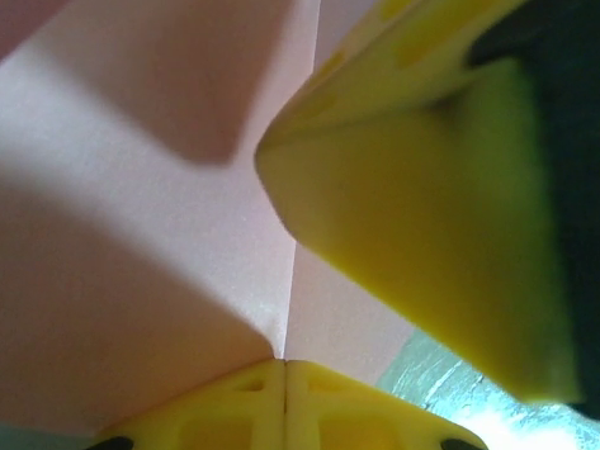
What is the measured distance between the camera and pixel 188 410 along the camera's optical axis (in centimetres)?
7.2

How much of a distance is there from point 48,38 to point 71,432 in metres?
0.057

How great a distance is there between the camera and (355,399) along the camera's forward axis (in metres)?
0.076

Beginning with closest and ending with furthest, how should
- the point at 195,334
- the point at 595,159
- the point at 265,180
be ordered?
the point at 595,159
the point at 265,180
the point at 195,334

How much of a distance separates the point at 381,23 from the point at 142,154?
38mm

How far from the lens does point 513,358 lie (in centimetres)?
4.4

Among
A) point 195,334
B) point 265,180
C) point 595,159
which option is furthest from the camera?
point 195,334

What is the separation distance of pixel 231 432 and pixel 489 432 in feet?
0.327

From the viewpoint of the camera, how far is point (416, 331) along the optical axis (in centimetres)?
11.8

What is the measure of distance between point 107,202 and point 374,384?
72 mm

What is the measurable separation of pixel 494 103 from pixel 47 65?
0.187 ft

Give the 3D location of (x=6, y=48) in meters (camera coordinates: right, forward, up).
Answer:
(-0.037, 0.060, 0.022)

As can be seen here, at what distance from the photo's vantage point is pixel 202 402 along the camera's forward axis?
75 millimetres

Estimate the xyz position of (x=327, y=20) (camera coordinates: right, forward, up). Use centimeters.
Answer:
(0.5, 8.7, 3.6)

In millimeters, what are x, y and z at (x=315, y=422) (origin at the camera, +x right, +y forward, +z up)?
(2, 71, -27)

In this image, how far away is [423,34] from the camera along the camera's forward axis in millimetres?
47

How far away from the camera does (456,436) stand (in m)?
0.067

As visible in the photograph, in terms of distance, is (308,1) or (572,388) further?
(308,1)

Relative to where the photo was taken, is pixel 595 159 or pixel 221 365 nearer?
pixel 595 159

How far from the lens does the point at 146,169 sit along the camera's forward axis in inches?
2.89

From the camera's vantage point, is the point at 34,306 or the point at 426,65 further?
the point at 34,306

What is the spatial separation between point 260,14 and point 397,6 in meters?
0.026

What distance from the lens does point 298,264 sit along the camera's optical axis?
94 mm
